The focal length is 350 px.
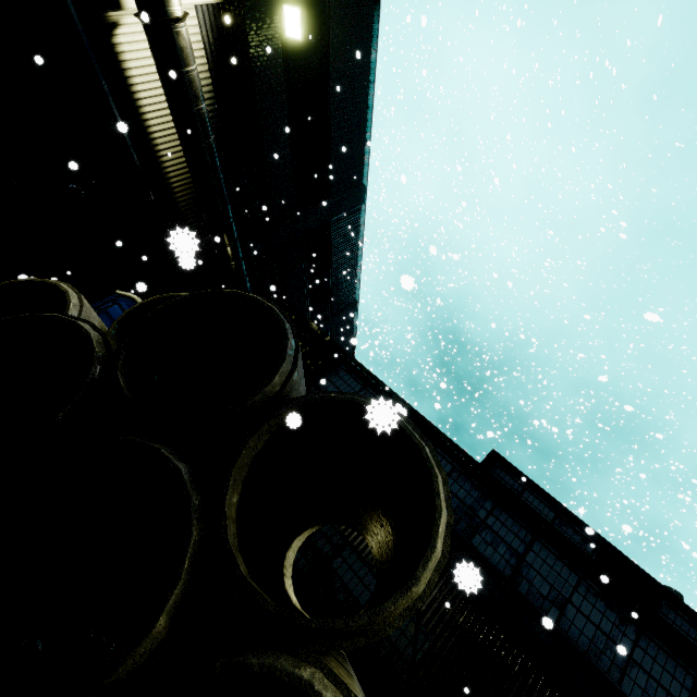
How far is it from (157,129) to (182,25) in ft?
9.56

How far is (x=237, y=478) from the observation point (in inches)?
125

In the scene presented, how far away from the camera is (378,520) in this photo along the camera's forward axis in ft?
18.9

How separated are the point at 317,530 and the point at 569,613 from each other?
21.1ft

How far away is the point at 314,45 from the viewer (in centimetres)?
1215

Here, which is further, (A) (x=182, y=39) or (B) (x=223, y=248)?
(B) (x=223, y=248)

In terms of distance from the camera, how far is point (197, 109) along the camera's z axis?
30.8ft

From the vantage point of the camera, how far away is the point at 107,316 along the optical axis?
8734mm

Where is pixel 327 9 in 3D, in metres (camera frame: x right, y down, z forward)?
(-0.71, -11.32, 11.63)

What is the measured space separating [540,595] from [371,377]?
7.38 metres

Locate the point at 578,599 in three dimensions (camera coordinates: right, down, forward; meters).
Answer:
(5.69, 6.20, 8.61)

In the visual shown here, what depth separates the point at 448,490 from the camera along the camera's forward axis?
308 centimetres

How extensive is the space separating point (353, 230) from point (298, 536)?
16280 mm

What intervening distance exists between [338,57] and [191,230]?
331 inches

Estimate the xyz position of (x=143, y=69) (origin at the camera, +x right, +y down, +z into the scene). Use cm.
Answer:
(-545, -742, 926)

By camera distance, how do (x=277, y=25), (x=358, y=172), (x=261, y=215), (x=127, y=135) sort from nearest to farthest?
(x=127, y=135) < (x=277, y=25) < (x=261, y=215) < (x=358, y=172)

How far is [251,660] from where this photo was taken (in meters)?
2.26

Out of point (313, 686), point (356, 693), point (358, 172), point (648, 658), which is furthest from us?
point (358, 172)

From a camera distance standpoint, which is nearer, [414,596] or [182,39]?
[414,596]

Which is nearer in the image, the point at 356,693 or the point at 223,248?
the point at 356,693

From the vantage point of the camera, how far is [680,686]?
7676 millimetres

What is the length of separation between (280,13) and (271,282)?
9797 millimetres

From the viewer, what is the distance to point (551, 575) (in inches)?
351
